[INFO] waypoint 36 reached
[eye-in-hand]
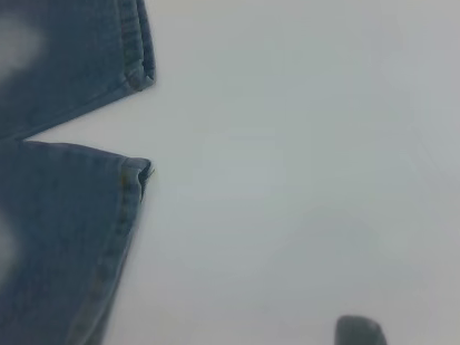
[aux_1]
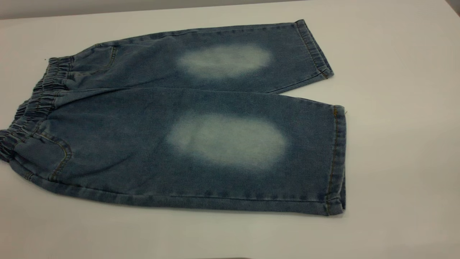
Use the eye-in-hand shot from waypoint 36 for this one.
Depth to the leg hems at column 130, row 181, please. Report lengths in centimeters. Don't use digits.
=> Fifty-one centimetres
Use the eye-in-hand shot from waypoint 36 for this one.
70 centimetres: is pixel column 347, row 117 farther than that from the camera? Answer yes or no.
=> No
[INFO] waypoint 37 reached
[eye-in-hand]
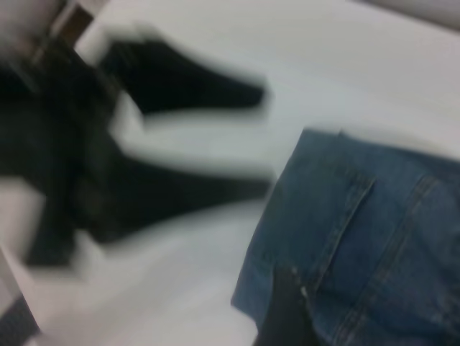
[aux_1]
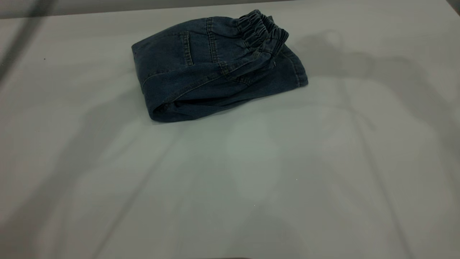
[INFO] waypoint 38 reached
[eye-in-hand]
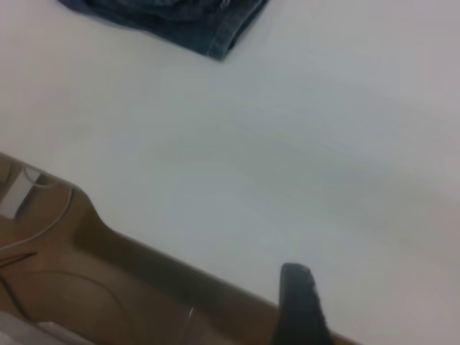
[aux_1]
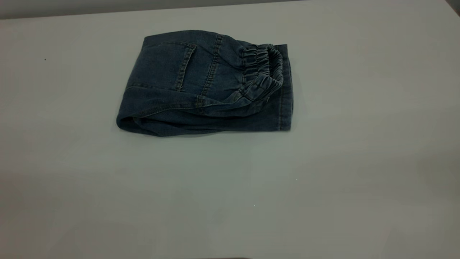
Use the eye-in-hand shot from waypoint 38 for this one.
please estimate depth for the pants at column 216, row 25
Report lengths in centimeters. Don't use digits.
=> Forty-eight centimetres
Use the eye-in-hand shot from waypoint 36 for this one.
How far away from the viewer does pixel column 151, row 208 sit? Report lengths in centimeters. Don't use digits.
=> Fifty centimetres
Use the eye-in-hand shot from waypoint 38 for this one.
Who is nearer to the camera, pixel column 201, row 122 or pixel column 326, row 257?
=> Pixel column 326, row 257
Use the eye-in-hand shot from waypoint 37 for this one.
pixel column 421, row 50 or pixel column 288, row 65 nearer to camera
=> Pixel column 421, row 50
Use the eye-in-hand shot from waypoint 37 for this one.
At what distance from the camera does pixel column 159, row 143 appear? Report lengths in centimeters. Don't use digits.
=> Sixty-four centimetres
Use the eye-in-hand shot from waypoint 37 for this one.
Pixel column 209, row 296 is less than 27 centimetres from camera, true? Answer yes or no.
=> No
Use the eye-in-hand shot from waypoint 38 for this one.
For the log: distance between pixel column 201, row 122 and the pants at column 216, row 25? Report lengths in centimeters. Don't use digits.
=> Twelve centimetres
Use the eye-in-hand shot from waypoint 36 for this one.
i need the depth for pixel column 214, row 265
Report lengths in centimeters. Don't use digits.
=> Forty-six centimetres
